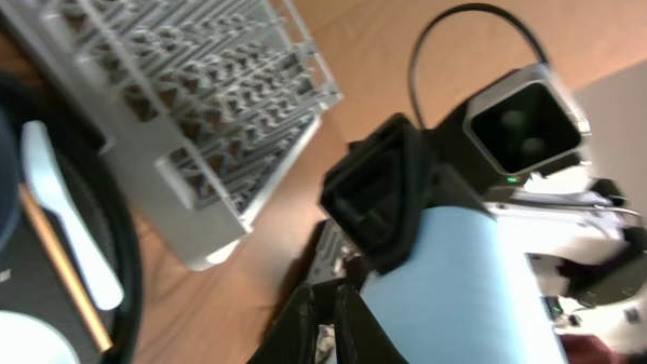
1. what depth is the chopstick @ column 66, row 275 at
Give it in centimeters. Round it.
29 cm.
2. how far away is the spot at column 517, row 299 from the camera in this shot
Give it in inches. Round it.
4 in.
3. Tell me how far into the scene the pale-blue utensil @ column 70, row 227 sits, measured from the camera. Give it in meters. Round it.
0.30 m.
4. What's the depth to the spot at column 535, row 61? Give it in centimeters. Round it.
79 cm.
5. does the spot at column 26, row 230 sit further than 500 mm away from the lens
No.
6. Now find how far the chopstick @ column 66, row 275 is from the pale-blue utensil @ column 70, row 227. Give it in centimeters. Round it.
4 cm.
